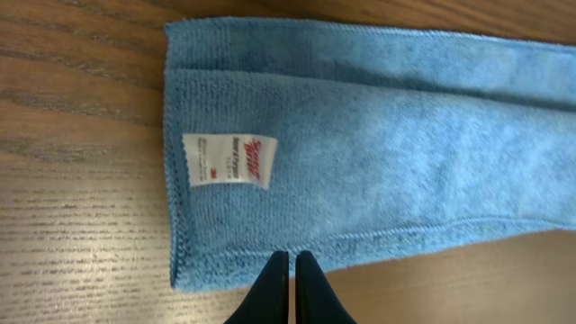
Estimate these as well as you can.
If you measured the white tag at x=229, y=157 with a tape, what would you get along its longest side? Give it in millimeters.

34 millimeters.

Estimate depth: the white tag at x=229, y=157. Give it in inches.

5 inches.

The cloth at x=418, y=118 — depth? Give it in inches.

6 inches.

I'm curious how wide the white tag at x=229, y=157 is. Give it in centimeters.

2 centimeters.

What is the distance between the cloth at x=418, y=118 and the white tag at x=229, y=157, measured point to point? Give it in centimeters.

9 centimeters.

